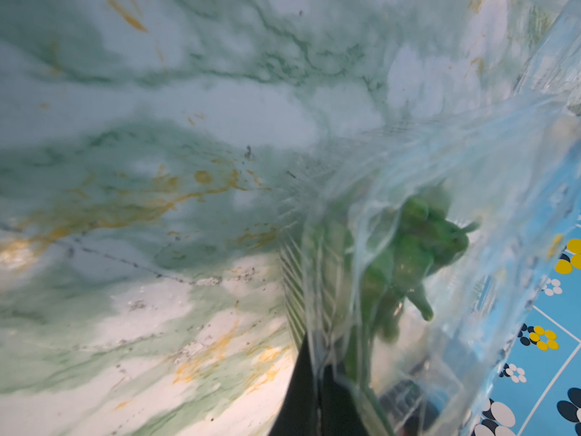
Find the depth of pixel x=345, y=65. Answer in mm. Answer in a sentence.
In this image, the depth of pixel x=345, y=65 is roughly 93 millimeters.
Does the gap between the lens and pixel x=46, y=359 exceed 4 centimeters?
Yep.
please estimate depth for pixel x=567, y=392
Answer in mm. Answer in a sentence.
The camera sees pixel x=567, y=392 at a depth of 473 millimeters.
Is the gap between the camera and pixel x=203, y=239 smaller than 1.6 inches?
Nope.
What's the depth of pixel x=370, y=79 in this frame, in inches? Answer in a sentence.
The camera sees pixel x=370, y=79 at a depth of 4.0 inches.
